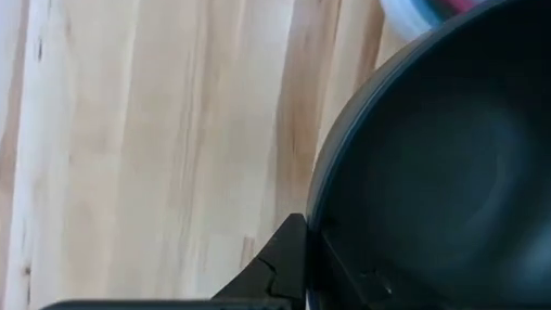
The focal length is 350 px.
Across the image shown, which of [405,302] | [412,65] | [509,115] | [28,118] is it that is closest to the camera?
[405,302]

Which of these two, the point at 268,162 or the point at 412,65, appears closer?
the point at 412,65

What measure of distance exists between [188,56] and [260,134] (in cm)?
9.6

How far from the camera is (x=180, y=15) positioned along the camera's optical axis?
0.319 metres

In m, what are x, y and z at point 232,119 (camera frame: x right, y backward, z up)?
(-0.040, -0.331, 0.033)

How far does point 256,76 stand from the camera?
330 millimetres

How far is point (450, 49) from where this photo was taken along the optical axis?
11.8 centimetres

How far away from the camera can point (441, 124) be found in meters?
0.134

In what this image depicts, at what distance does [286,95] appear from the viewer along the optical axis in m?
0.335

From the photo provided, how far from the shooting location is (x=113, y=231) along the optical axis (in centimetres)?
32.8

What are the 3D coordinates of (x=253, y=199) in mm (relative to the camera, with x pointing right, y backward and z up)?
(-21, -340, -44)

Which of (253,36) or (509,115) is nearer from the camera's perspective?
(509,115)

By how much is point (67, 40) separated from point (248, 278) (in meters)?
0.324

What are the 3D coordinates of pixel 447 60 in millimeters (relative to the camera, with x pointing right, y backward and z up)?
(59, -121, 33)

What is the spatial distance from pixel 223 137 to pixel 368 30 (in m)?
0.171

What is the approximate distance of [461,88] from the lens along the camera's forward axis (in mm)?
129

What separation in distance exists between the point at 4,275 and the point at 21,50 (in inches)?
8.02

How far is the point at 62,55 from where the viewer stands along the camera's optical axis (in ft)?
1.018

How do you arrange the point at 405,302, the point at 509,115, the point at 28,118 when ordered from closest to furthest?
1. the point at 405,302
2. the point at 509,115
3. the point at 28,118

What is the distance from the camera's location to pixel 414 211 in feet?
0.462

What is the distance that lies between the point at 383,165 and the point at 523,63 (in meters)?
0.061

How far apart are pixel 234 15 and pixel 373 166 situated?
24.3 centimetres

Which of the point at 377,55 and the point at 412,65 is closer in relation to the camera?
the point at 412,65
